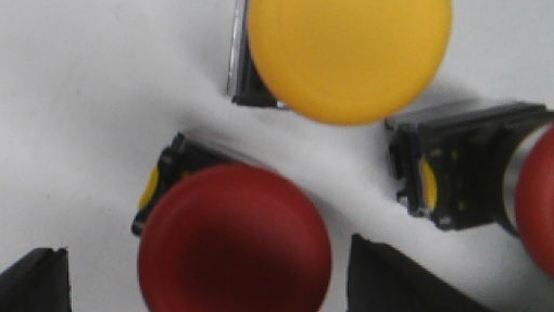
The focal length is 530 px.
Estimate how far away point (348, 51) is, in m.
0.099
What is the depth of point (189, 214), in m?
0.102
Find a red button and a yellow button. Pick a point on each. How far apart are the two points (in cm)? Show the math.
Red button: at (235, 261), depth ≈ 10.3 cm
Yellow button: at (351, 21), depth ≈ 9.9 cm
Offset in the image plane ≈ 5.0 cm
Depth offset = 10.3 - 9.9 = 0.4 cm
Distance = sqrt(offset in the image plane^2 + depth offset^2) = sqrt(5.0^2 + 0.4^2) = 5.0 cm
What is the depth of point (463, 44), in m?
0.179
